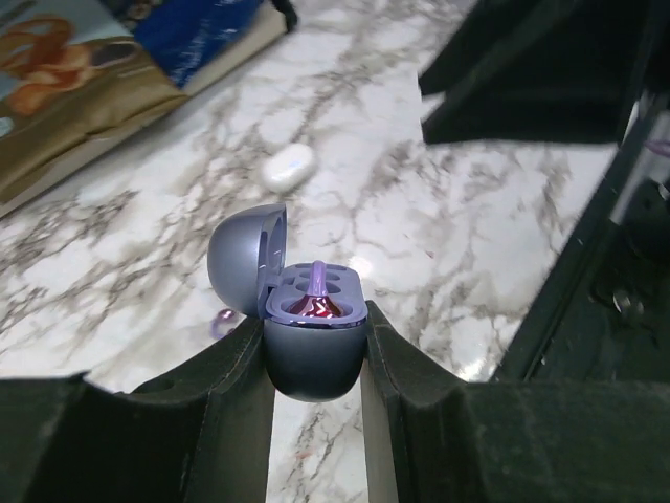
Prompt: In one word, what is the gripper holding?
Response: Case

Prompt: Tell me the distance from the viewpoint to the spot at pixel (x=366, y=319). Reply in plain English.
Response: About 11.4 centimeters from the camera.

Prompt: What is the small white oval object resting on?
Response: A marble-patterned surface

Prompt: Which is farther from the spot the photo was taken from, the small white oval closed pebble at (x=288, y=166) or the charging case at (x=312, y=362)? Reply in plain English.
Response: The small white oval closed pebble.

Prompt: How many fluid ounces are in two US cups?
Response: There are 16 US fluid ounces in two US cups.

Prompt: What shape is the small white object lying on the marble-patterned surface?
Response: A rounded oval

